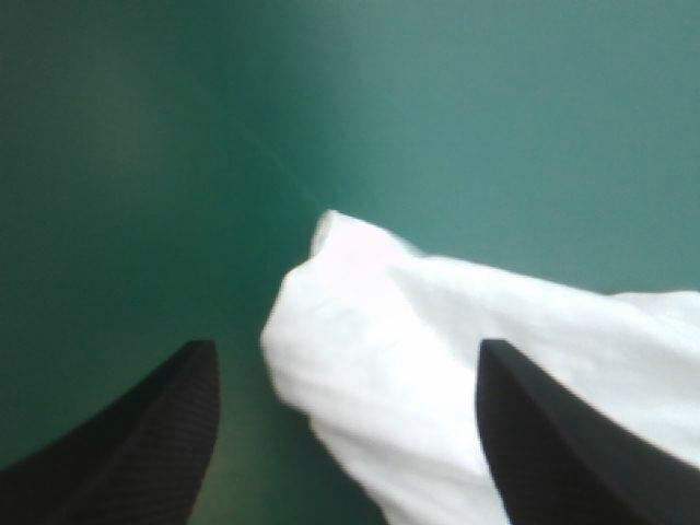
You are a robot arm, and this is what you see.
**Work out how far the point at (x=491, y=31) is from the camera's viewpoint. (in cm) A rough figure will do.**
24 cm.

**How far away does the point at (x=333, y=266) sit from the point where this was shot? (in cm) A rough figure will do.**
23 cm.

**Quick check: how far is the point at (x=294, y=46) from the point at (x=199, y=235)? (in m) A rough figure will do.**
0.10 m.

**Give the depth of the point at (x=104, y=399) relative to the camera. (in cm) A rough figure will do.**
25 cm.

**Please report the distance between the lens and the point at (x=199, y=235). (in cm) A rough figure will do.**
25 cm.

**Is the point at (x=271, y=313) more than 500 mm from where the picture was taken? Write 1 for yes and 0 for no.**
0

